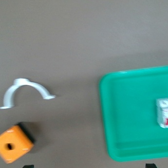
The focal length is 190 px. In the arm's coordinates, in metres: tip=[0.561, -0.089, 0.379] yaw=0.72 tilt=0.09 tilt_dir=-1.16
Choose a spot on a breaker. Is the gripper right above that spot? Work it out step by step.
Breaker: at (167, 113)
Where the gripper would land: (100, 94)
Gap right in the image ≈ 0.171 m
Gap up in the image ≈ -0.043 m
Image right, in the arm's axes = (cos(yaw), sin(yaw)) = (cos(0.72), sin(0.72)) = (0.752, 0.659)
Image up, in the arm's axes = (-sin(yaw), cos(yaw)) = (-0.659, 0.752)
Move = gap right × image right + gap up × image up = 0.171 × (0.752, 0.659) + (-0.043) × (-0.659, 0.752) = (0.157, 0.080) m
Target = tip + move = (0.561, -0.089) + (0.157, 0.080) = (0.718, -0.009) m
Length of the move = √(0.157² + 0.080²) = 0.176 m
Lined up (within 0.02 m)? 0.176 ≥ 0.02, so no
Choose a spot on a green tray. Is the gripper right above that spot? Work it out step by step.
Green tray: at (111, 122)
Where the gripper would land: (100, 94)
Gap right in the image ≈ 0.030 m
Gap up in the image ≈ -0.085 m
Image right, in the arm's axes = (cos(yaw), sin(yaw)) = (cos(0.72), sin(0.72)) = (0.752, 0.659)
Image up, in the arm's axes = (-sin(yaw), cos(yaw)) = (-0.659, 0.752)
Move = gap right × image right + gap up × image up = 0.030 × (0.752, 0.659) + (-0.085) × (-0.659, 0.752) = (0.079, -0.044) m
Target = tip + move = (0.561, -0.089) + (0.079, -0.044) = (0.640, -0.133) m
Length of the move = √(0.079² + (-0.044)²) = 0.090 m
Lined up (within 0.02 m)? 0.090 ≥ 0.02, so no
